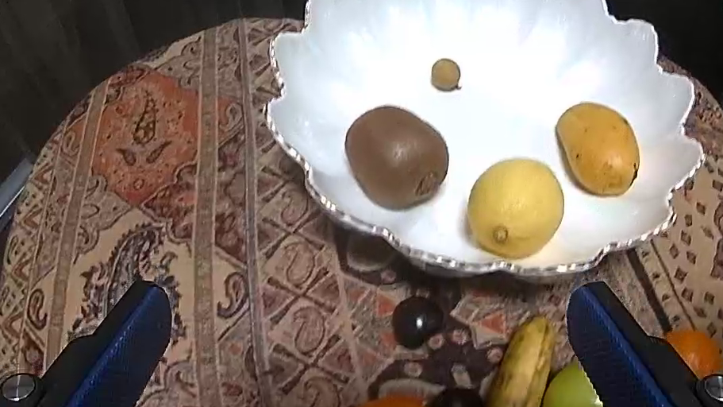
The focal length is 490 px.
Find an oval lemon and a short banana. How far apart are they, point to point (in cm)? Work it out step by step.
Oval lemon: pixel (516, 207), depth ≈ 24.2 cm
Short banana: pixel (513, 401), depth ≈ 20.7 cm
Difference across the image ≈ 9.2 cm
Depth difference = 24.2 − 20.7 = 3.5 cm
Straight-line distance = √(difference across the image² + depth difference²) = √(9.2² + 3.5²) = 9.8 cm
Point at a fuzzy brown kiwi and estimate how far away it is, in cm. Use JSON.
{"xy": [397, 157], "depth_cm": 27.4}
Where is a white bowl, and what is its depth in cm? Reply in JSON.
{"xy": [486, 3], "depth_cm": 39.0}
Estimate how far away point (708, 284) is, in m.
0.26
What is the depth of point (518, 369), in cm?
21.9
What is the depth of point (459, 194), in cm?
31.0
